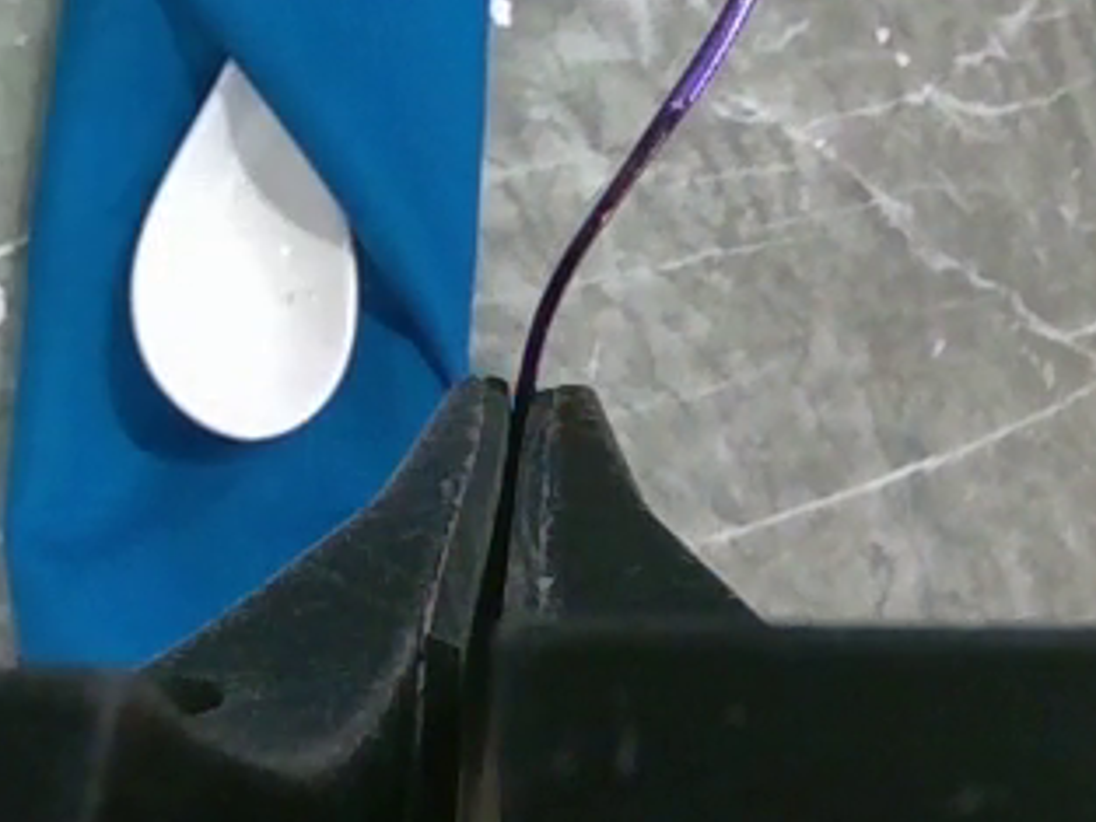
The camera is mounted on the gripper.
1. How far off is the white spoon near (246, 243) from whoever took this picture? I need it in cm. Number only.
27.9
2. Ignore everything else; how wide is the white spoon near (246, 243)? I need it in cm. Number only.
3.9
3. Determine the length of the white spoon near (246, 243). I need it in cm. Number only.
6.6
